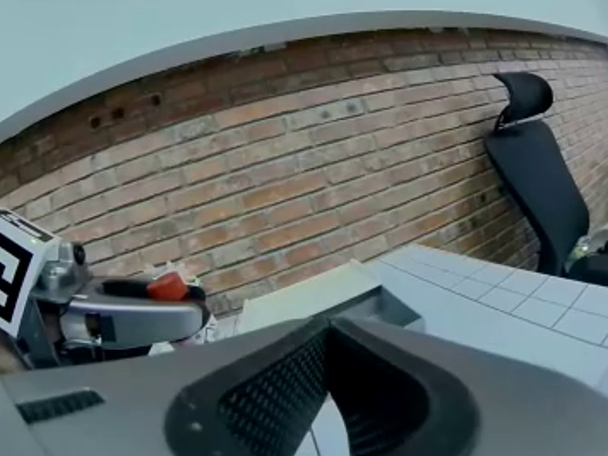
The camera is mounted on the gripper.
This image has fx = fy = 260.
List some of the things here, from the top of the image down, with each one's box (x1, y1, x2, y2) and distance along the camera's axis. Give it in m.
red object: [147, 271, 188, 302]; 0.189 m
gray tray: [319, 285, 425, 331]; 0.437 m

